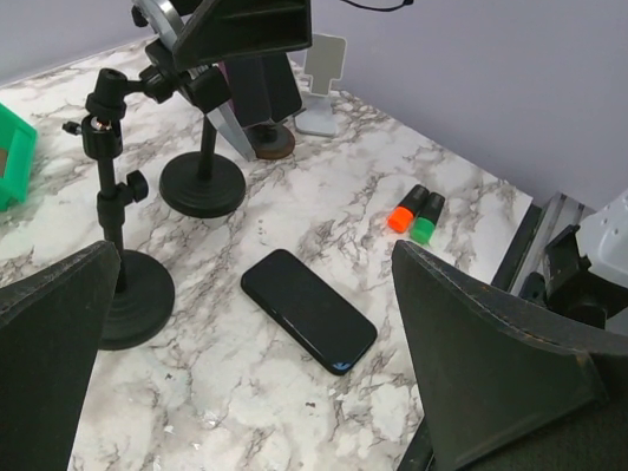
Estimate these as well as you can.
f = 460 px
Which way, right or left, should the robot turn its wrist to bring the black clamp stand at x=144, y=296 to the middle of the picture?

Left

If this photo were printed mirror-reversed across a two-page spread, which page would the black clamp stand at x=144, y=296 be on, left or right?

Right

